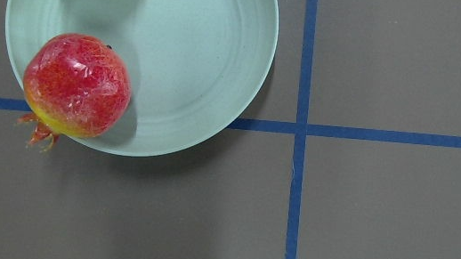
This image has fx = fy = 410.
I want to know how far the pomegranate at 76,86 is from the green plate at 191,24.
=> 12.5 centimetres
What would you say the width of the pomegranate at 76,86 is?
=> 7.5 centimetres
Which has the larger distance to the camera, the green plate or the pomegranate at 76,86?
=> the green plate
